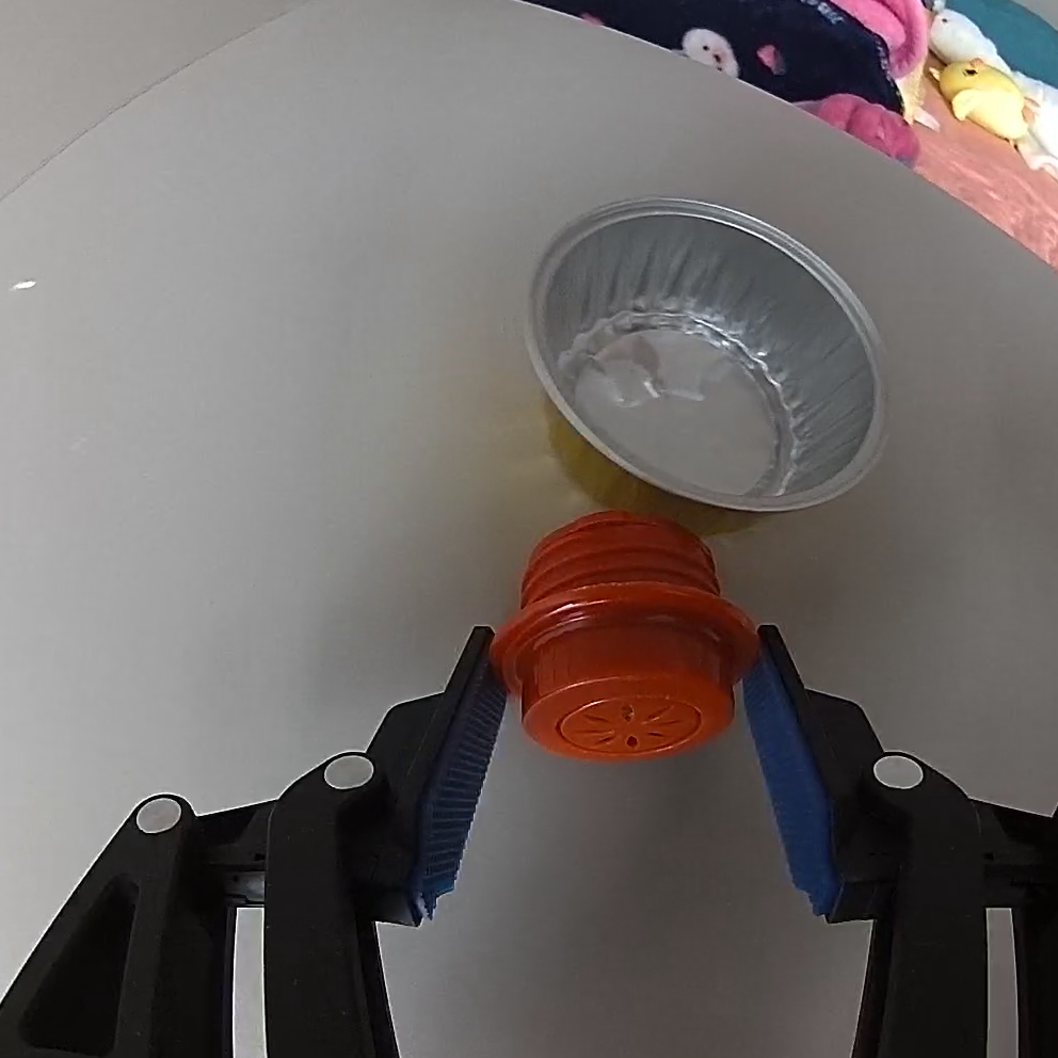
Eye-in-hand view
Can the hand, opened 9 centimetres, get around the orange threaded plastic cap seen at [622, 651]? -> Yes
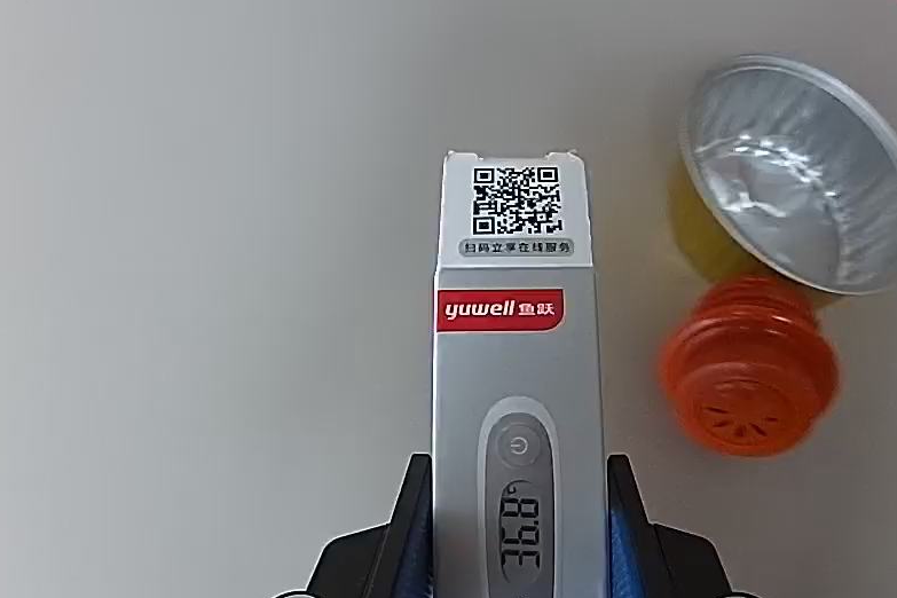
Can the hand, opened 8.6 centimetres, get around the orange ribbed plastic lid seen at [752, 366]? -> Yes
